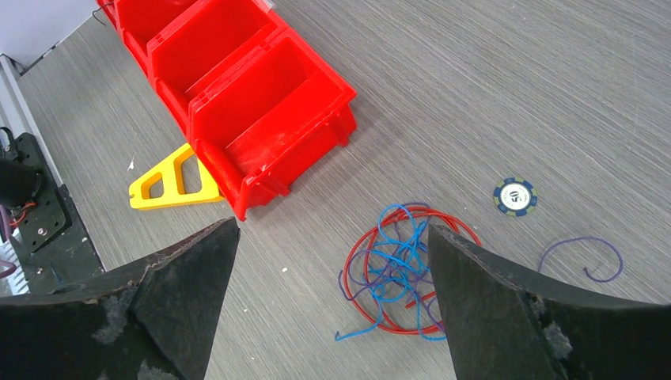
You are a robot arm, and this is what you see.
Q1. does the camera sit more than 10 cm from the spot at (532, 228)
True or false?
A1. True.

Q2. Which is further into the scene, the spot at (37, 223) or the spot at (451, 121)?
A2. The spot at (37, 223).

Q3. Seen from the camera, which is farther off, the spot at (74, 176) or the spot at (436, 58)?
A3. The spot at (74, 176).

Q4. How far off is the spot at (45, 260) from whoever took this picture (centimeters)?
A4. 46.1 cm.

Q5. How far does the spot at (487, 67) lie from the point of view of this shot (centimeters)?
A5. 39.1 cm.

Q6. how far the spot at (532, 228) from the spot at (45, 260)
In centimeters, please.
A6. 60.5 cm.

